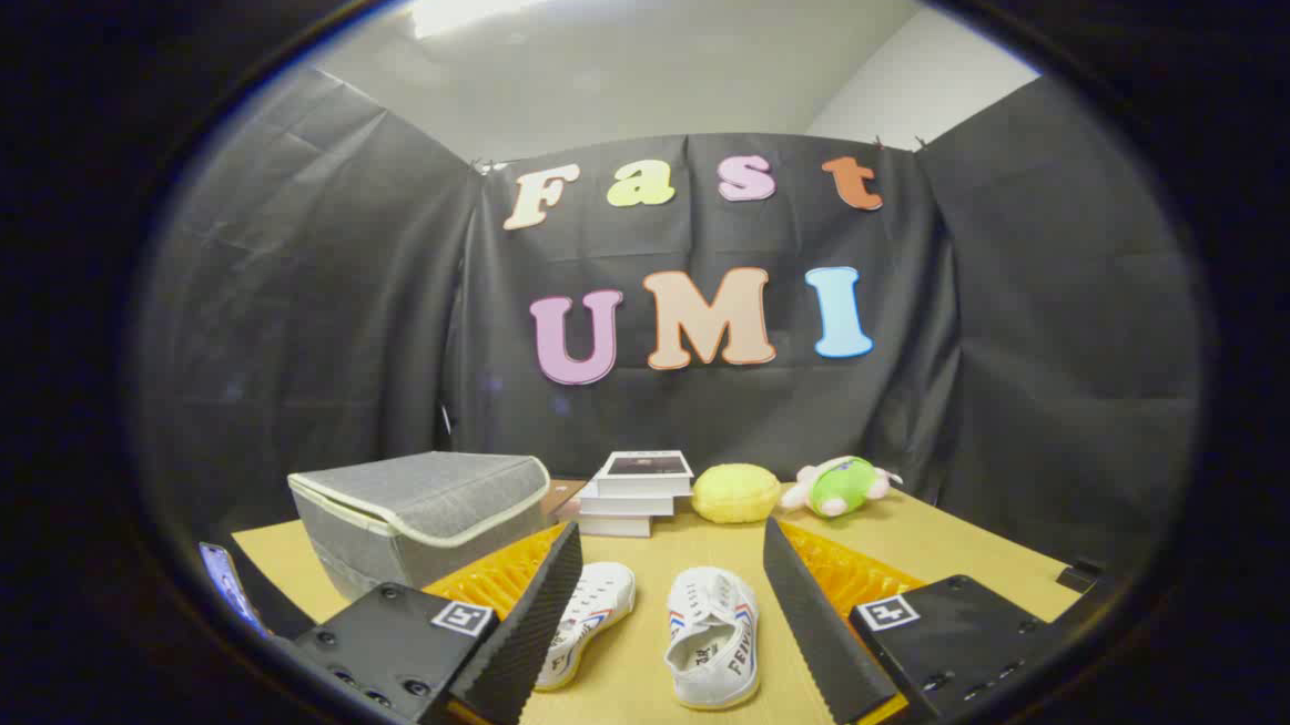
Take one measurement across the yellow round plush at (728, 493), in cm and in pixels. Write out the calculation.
Physical span ≈ 16.6 cm
Endpoints: (692, 493), (780, 493)
Apparent span = 780 - 692 = 88 px
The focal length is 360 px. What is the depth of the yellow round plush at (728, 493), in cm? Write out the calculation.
Depth = focal length · physical span / apparent span = 360 · 16.6 / 88 = 67.9 cm
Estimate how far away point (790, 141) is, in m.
1.08
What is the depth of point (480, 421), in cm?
121.9
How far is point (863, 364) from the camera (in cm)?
101.0
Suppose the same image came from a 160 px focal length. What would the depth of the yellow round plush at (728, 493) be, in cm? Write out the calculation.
Depth = focal length · physical span / apparent span = 160 · 16.6 / 88 = 30.2 cm
